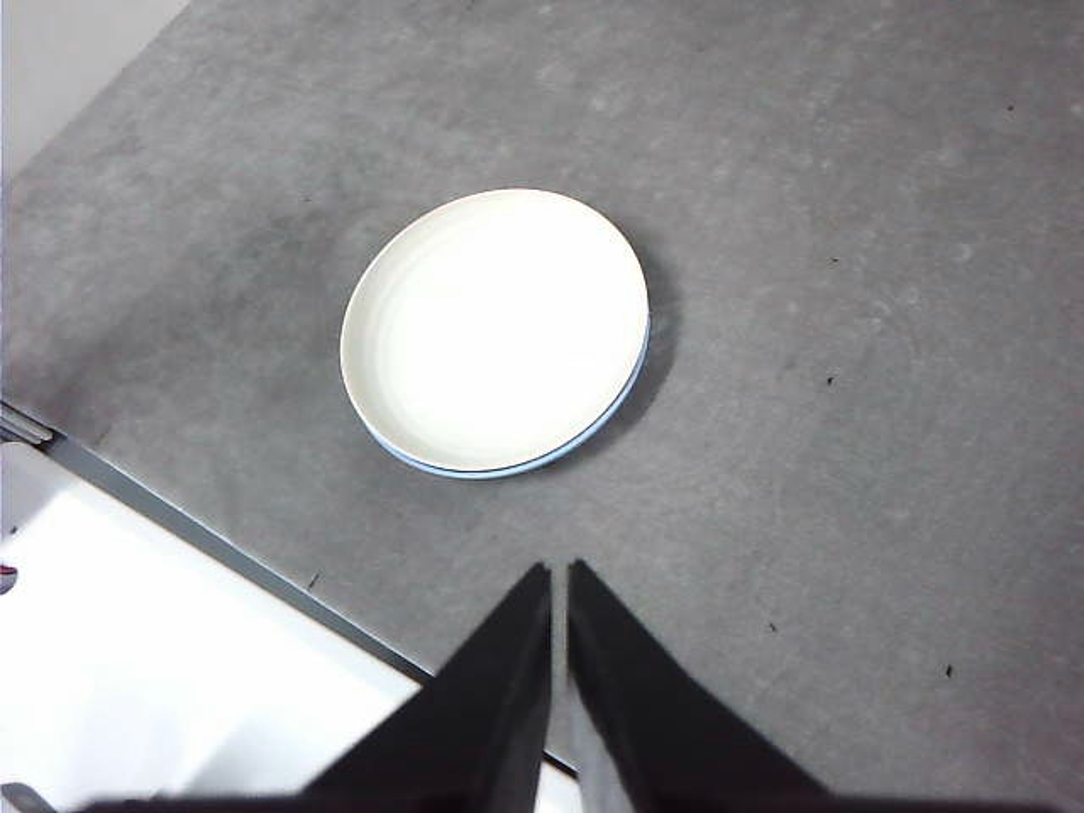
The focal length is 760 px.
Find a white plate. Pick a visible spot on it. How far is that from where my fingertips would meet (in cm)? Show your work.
Where the fingertips would meet: pixel (561, 587), depth ≈ 12.3 cm
White plate: pixel (495, 342), depth ≈ 50.2 cm
Ahead = object depth - fingertip depth = 50.2 - 12.3 = 37.9 cm
Right of the fingertips ≈ -4.1 cm
Down from the fingertips ≈ -7.0 cm
Total distance = √(ahead² + right² + down²) = √(37.9² + (-4.1)² + (-7.0)²) = 38.8 cm
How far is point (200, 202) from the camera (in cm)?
65.4
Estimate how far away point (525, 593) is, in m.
0.110
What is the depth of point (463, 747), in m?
0.073
